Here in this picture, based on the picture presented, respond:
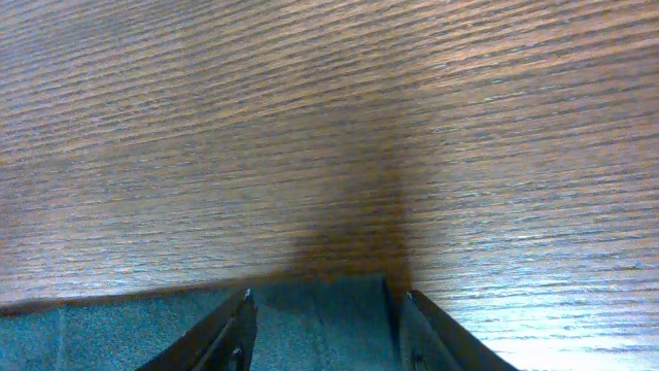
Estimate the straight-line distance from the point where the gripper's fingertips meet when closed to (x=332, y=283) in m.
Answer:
0.008

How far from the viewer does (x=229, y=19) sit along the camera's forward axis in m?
0.10

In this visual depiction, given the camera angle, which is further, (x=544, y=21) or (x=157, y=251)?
(x=157, y=251)

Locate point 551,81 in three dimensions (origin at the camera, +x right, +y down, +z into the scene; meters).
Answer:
(0.059, -0.027, 0.087)

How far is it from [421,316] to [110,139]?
115 mm

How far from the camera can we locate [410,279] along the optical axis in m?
0.10

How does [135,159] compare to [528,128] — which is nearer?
[528,128]

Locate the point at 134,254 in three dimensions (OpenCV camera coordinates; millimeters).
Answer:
(-68, 24, 117)

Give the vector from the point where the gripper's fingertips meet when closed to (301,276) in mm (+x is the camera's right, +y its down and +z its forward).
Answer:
(-8, -6, 10)

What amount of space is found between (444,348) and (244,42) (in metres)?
0.10

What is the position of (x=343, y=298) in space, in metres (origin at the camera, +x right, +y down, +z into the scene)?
(0.005, 0.034, 0.099)

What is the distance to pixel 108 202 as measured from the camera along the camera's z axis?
11.8 cm

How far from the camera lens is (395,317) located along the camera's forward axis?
3.86 inches

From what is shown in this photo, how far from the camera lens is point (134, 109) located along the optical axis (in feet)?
0.37

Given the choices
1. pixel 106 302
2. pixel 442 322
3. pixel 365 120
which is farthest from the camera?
pixel 106 302

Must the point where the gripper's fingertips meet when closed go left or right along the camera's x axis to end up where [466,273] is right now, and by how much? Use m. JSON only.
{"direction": "right", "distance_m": 0.040}

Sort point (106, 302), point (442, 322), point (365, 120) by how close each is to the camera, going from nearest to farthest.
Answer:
point (442, 322), point (365, 120), point (106, 302)

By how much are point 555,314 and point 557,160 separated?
0.04 meters

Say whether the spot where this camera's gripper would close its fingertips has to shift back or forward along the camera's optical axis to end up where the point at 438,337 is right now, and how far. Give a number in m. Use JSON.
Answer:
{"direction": "back", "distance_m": 0.028}

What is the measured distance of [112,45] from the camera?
0.373 feet

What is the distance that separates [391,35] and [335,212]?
0.05 m

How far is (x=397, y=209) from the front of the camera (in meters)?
0.10

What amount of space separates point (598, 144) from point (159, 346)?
14.8cm

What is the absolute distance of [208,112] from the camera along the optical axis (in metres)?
0.11

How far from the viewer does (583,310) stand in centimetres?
8.9

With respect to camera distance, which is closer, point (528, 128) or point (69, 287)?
point (528, 128)
